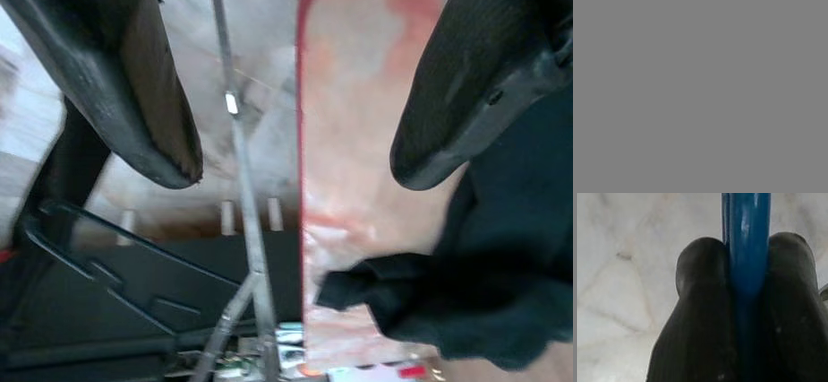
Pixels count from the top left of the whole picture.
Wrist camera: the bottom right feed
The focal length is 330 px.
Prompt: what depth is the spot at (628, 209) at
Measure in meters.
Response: approx. 0.636 meters

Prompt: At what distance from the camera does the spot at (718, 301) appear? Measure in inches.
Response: approx. 2.6 inches

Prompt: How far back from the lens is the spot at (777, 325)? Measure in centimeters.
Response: approx. 6.3 centimeters

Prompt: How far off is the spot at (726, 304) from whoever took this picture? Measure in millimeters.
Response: approx. 67 millimeters

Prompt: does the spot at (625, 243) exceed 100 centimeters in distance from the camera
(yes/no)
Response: no

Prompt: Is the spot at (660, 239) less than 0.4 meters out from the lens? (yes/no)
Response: no

